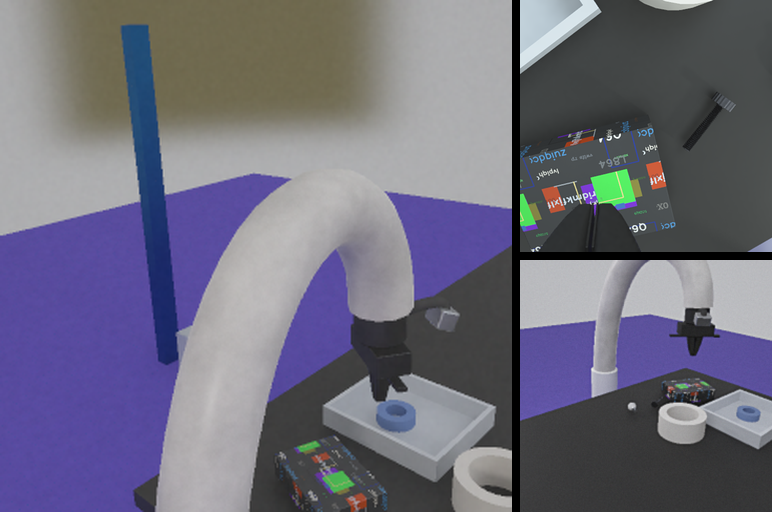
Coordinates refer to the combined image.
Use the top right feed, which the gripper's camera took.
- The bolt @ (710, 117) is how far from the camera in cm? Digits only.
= 24.4
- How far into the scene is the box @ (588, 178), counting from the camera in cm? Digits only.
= 22.7
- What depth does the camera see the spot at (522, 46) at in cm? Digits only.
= 22.0
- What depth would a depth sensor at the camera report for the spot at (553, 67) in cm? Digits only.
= 23.0
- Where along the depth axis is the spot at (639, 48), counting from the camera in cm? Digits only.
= 23.2
